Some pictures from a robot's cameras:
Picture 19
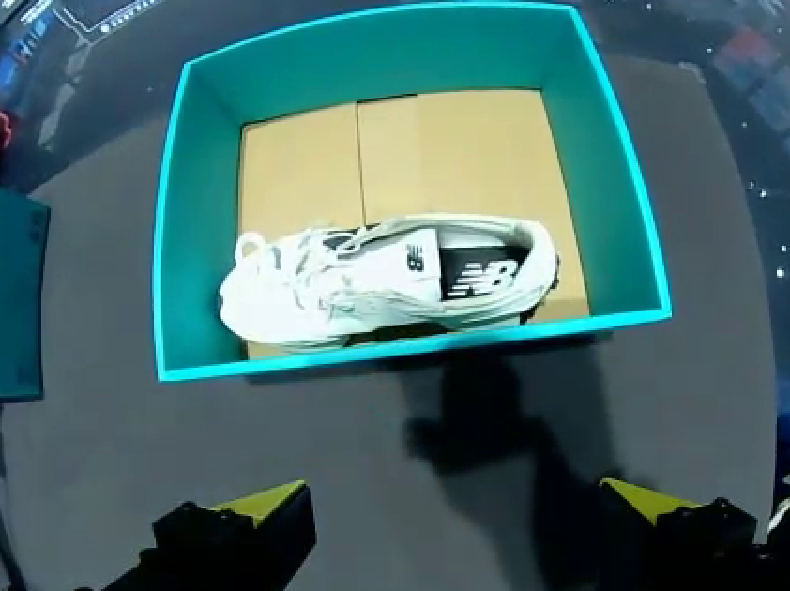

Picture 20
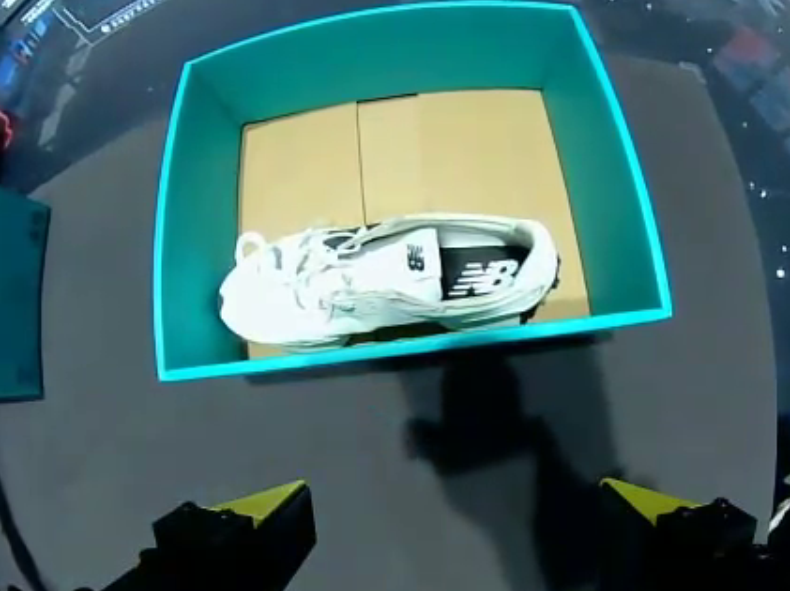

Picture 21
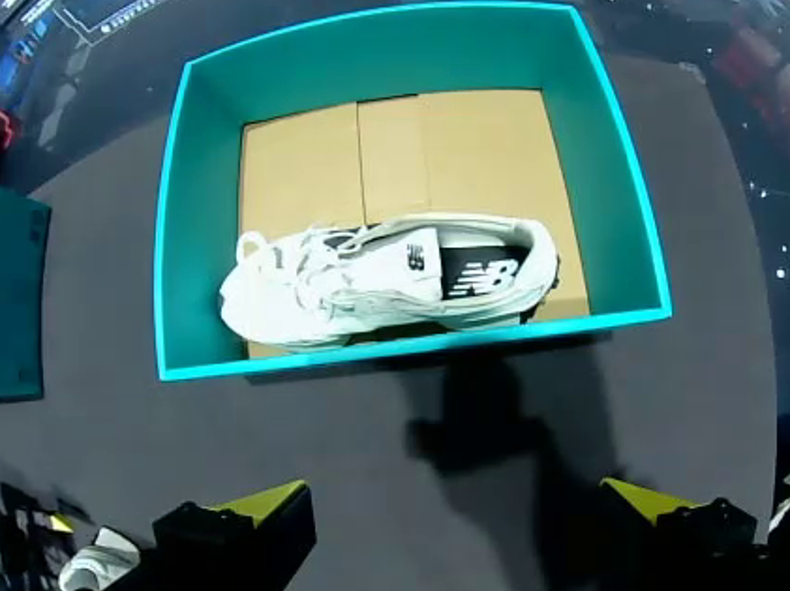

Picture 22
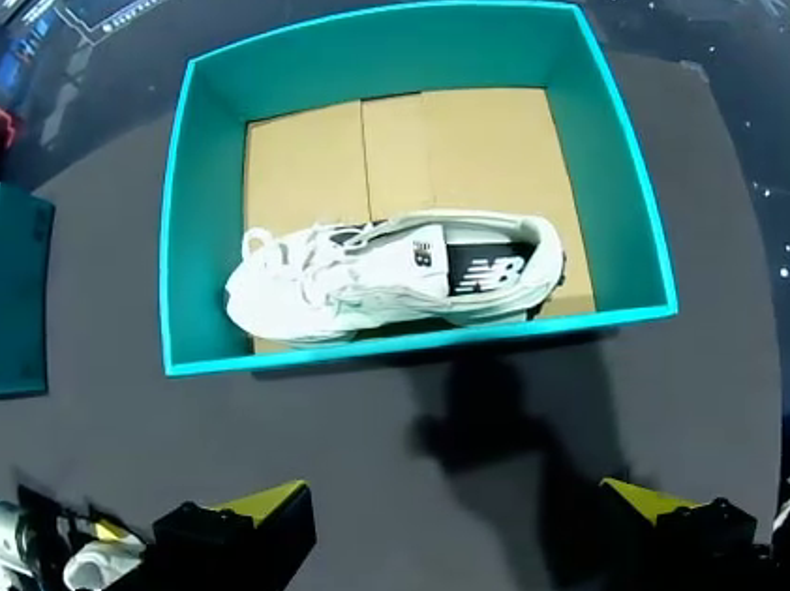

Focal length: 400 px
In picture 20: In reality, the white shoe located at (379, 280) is 3.0 inches wide.
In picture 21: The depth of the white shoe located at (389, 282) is 10.8 inches.
